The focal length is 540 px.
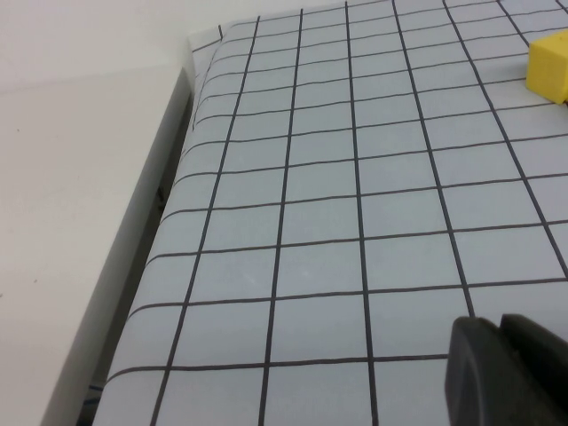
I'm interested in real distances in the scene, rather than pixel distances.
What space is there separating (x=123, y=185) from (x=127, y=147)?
0.209 feet

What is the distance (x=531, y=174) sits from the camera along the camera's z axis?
32.5 cm

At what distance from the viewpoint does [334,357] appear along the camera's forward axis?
24.8 cm

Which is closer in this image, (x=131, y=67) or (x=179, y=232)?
(x=179, y=232)

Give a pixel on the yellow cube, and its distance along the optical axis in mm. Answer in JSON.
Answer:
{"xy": [550, 67], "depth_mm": 369}

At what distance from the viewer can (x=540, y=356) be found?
9.5cm

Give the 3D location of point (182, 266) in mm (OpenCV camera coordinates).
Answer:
(-61, 28, 315)

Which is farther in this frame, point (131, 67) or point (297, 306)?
point (131, 67)

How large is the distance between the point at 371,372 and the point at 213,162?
0.21 meters

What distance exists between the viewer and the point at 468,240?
0.29 meters

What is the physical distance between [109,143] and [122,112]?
0.06 m

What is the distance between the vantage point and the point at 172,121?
0.58 metres

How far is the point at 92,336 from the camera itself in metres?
0.36

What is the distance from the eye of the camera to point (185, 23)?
626 mm

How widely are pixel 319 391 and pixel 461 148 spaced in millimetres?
199

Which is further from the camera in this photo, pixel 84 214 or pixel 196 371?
pixel 84 214

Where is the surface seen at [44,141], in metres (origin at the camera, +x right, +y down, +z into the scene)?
(-0.246, -0.078, 0.554)

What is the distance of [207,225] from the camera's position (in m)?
0.34
